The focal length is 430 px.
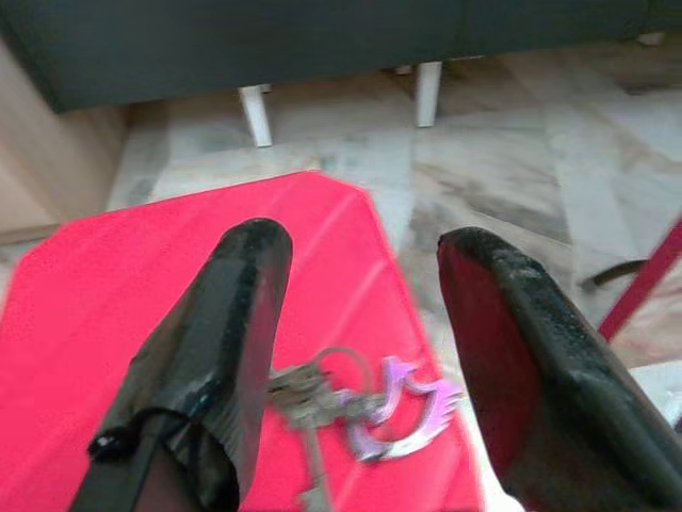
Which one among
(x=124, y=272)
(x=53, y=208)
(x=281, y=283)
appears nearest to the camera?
(x=281, y=283)

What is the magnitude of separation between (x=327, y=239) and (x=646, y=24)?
950 mm

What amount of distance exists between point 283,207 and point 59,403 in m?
0.188

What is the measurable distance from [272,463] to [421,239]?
69.5cm

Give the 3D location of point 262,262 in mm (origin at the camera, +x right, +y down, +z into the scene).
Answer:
(-12, 3, 75)

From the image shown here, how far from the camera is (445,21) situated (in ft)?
2.662

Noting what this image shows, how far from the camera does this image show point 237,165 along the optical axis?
3.434ft

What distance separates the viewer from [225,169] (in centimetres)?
104.5

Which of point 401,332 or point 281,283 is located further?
point 401,332

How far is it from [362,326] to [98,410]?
0.514ft

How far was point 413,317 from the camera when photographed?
254mm

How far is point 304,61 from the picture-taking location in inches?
32.90

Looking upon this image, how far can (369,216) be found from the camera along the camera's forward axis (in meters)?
0.315

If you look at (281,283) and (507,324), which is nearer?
(507,324)

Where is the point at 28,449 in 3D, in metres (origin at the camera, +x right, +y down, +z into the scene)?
(-0.163, 0.109, 0.232)

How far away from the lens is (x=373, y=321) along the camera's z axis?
25.4cm

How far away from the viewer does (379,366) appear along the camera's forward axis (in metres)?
0.234

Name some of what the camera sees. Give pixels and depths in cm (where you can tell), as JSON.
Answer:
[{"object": "keys", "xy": [353, 412], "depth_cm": 21.5}, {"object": "red stool", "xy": [129, 319]}]
